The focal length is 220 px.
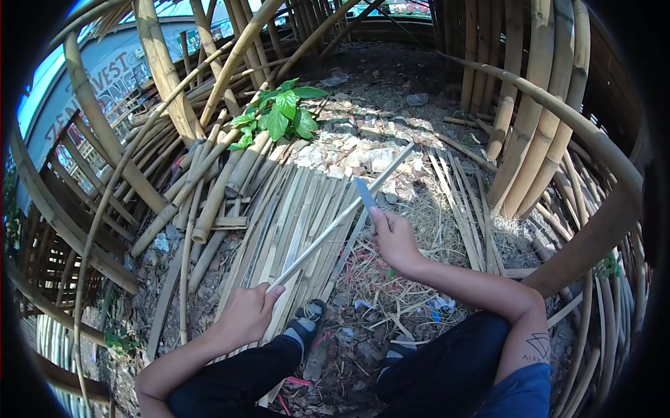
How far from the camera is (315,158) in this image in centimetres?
115.5

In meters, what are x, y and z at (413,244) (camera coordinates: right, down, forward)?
(0.129, 0.048, 0.321)

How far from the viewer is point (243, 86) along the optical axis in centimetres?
152.0

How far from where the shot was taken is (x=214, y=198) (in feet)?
2.77

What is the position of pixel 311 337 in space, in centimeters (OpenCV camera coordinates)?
(-6.3, 37.9, 58.2)

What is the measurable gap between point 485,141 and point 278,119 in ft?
4.01

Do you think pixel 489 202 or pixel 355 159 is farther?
pixel 355 159

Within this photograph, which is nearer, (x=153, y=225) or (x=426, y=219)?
(x=426, y=219)

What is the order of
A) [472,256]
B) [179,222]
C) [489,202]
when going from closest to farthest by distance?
[472,256]
[489,202]
[179,222]

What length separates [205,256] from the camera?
816mm

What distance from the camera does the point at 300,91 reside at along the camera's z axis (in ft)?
3.41

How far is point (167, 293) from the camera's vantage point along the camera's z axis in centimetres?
75.2

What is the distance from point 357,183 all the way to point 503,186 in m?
0.71

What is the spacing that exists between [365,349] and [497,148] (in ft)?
4.00

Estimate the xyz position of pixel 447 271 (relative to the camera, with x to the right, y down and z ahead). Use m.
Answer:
(0.173, 0.086, 0.279)

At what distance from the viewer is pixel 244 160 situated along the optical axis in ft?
3.20

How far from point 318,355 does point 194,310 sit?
1.866 feet

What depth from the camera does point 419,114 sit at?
50.93 inches

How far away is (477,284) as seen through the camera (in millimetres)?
252

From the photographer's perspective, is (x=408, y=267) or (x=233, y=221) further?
(x=233, y=221)

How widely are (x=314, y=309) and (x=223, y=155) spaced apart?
95.0 cm

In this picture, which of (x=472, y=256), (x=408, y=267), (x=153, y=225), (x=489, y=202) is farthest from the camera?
(x=153, y=225)

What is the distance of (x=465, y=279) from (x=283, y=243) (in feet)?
2.12
